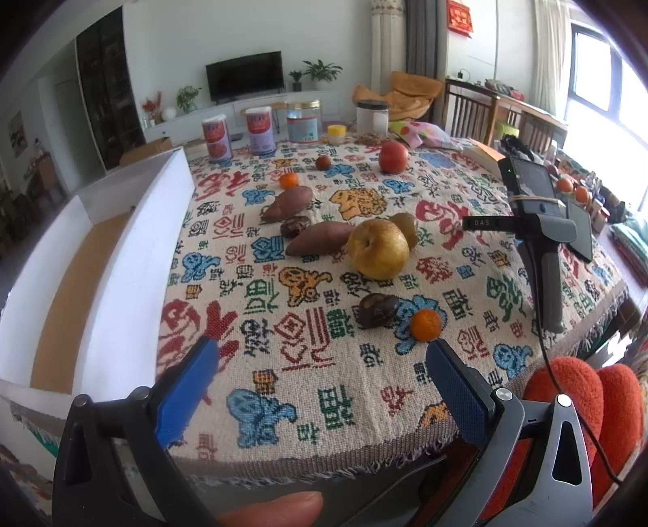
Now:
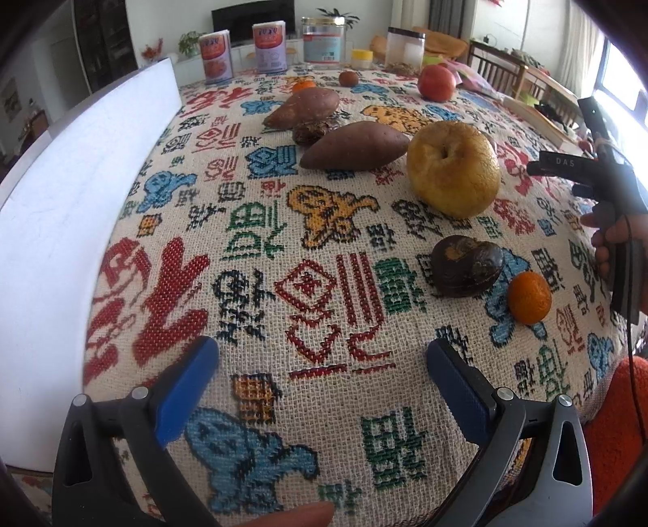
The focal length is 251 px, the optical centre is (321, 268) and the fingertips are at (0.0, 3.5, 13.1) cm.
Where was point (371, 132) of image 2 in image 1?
[326, 231]
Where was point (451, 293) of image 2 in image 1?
[368, 326]
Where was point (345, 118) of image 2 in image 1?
[317, 207]
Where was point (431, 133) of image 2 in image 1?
[359, 231]
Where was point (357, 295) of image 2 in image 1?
[316, 330]
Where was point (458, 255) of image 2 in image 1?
[369, 305]
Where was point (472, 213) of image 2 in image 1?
[392, 276]
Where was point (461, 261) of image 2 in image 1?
[369, 308]
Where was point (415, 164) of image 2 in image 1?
[351, 252]
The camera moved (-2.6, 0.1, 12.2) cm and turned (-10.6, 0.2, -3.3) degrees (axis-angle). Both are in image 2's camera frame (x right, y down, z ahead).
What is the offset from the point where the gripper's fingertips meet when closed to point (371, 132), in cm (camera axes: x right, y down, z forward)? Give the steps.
In image 1: (326, 231)
Lens distortion: too large to triangulate
Depth ~ 16.0 cm
Right of the camera ~ 3.6 cm
Down from the camera ~ -9.9 cm
Offset = (right, down, depth) - fingertips = (3.6, -9.9, 16.0) - (0.0, 3.5, 13.1) = (3.6, -13.4, 2.9) cm
Is that point where the fingertips would close? no
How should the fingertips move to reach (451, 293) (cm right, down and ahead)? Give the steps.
In image 1: (368, 326)
Lens distortion: too large to triangulate
Depth ~ 11.6 cm
Right of the camera ~ 6.7 cm
Down from the camera ~ 1.3 cm
Offset = (right, down, depth) - fingertips = (6.7, 1.3, 11.6) - (0.0, 3.5, 13.1) = (6.7, -2.2, -1.5) cm
Is that point where the fingertips would close? no
